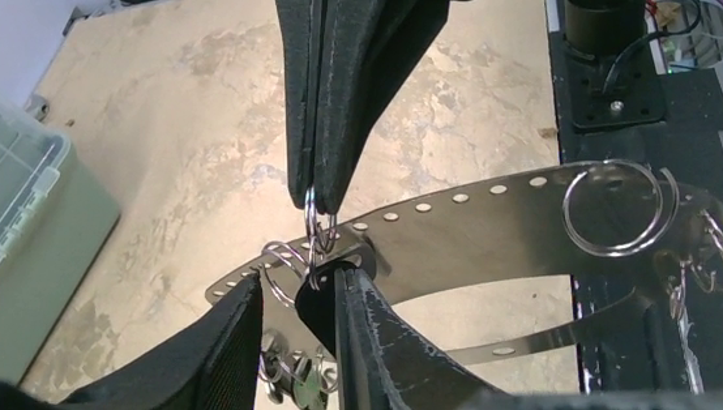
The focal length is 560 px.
[request] What's the depth to the surface at <432, 300>, in cm? Roughly is fine.
[reply] 43 cm
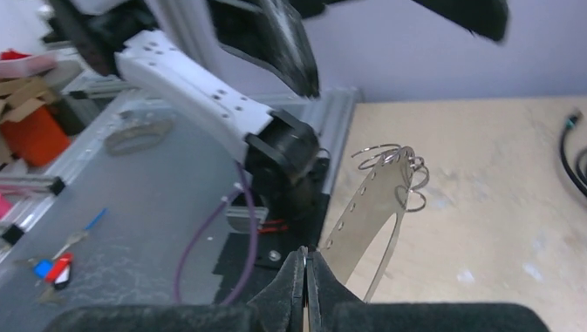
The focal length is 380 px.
[request] What's the depth to the surface at <307, 0>, in cm? Roughly is fine.
[reply] 19 cm
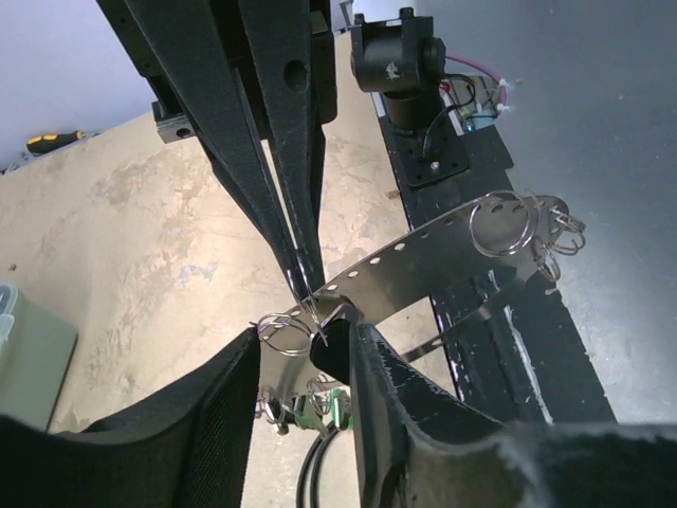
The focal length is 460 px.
[request] What's the depth to the surface at <333, 310>, in cm? Roughly is fine.
[reply] 17 cm
